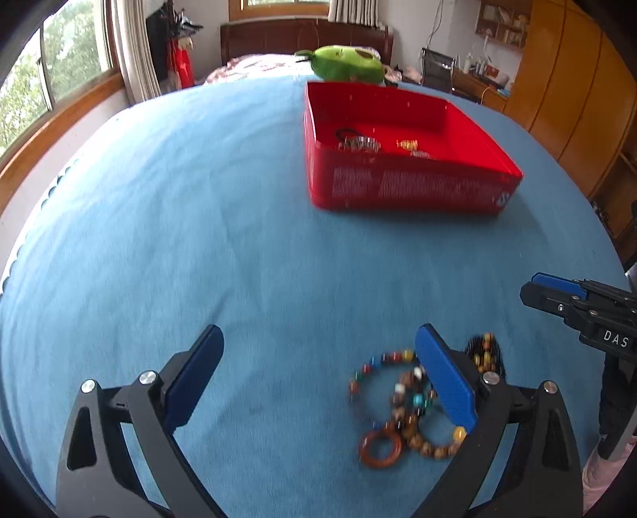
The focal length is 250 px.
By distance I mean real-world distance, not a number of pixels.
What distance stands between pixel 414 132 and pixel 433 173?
0.714 ft

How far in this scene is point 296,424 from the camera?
133 mm

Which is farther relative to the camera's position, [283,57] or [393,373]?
[283,57]

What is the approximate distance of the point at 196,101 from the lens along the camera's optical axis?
17.29 inches

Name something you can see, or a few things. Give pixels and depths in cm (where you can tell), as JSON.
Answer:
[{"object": "red tray", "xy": [414, 187], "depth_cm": 21.8}, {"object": "green avocado plush", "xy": [346, 64], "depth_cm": 43.0}, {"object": "blue cloth", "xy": [179, 199], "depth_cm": 23.8}, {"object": "brown ring", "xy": [380, 450]}]

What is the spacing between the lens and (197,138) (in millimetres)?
320

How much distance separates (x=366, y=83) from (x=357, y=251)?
49.6cm

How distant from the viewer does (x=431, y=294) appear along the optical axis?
19.2cm

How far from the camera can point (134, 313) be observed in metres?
0.164

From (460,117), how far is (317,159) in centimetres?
29.8

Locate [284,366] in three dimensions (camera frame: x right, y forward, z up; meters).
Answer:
(-0.024, 0.155, -0.071)

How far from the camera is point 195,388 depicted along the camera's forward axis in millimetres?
76

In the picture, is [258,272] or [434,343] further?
[258,272]

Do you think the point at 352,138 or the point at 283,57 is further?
the point at 283,57

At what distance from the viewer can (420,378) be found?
0.149 meters

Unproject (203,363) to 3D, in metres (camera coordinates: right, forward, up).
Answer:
(-0.048, 0.086, -0.041)

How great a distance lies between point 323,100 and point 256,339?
1.174 ft

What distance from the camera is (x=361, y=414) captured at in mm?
139
